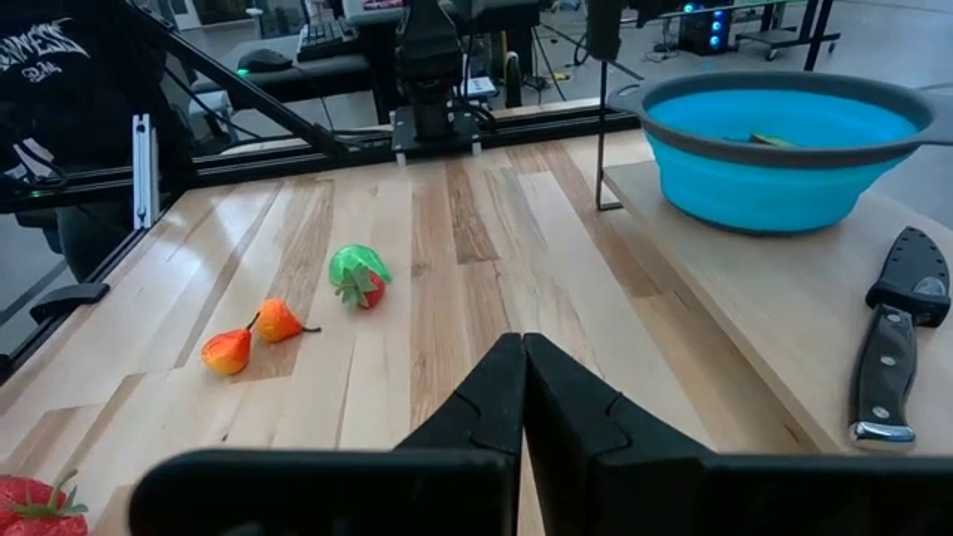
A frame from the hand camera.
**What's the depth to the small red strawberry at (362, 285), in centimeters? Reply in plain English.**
Measured from the camera, the small red strawberry at (362, 285) is 40 cm away.

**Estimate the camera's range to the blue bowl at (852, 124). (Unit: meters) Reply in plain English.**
Looking through the camera, the blue bowl at (852, 124) is about 0.38 m away.

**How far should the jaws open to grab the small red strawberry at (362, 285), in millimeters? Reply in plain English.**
A grasp on the small red strawberry at (362, 285) requires a jaw opening of about 37 mm.

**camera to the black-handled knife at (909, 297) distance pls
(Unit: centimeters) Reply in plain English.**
The estimated depth of the black-handled knife at (909, 297) from the camera is 27 cm.

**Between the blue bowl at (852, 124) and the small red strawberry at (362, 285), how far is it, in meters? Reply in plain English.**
The small red strawberry at (362, 285) and the blue bowl at (852, 124) sit about 0.41 m from each other.

